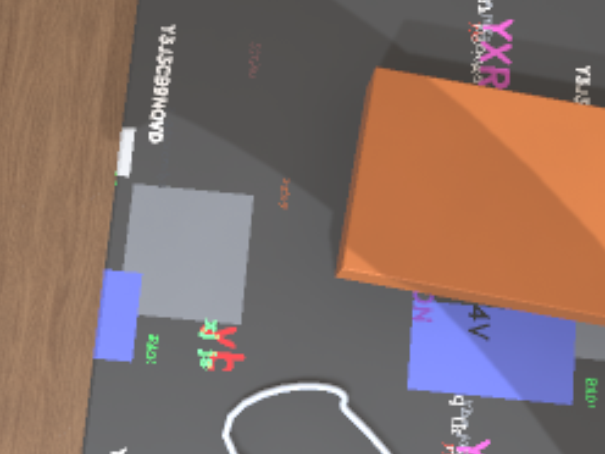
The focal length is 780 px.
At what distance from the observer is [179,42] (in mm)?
389

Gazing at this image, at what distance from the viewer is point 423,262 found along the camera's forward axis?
34.7 cm

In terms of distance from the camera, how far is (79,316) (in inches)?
39.71

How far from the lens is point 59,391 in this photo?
0.988 meters

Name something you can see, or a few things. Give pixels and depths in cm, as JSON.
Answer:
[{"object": "box", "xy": [525, 203], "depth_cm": 35.6}]

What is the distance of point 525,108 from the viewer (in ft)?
1.197

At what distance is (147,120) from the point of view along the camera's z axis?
1.246 ft

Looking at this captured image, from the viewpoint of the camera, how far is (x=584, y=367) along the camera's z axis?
0.373 m

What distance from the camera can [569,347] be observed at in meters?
0.374
